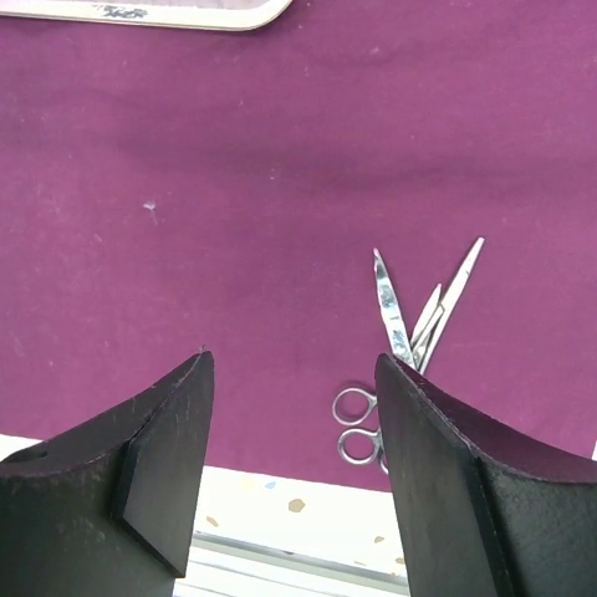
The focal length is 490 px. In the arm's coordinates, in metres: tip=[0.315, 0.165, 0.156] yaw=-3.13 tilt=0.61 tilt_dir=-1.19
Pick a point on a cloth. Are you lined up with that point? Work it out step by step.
Cloth: pixel (157, 195)
Spot straight below the gripper: (357, 263)
Gap right in the image ≈ -0.123 m
Gap up in the image ≈ 0.035 m
Image right, in the arm's axes = (cos(yaw), sin(yaw)) = (cos(-3.13), sin(-3.13)) = (-1.000, -0.012)
Image up, in the arm's axes = (-sin(yaw), cos(yaw)) = (0.012, -1.000)
Move = gap right × image right + gap up × image up = -0.123 × (-1.000, -0.012) + 0.035 × (0.012, -1.000) = (0.123, -0.034) m
New position = tip + move = (0.315, 0.165) + (0.123, -0.034) = (0.438, 0.131) m
Distance to move = √(0.123² + (-0.034)²) = 0.128 m
Lined up (within 0.02 m)? 0.128 ≥ 0.02, so no
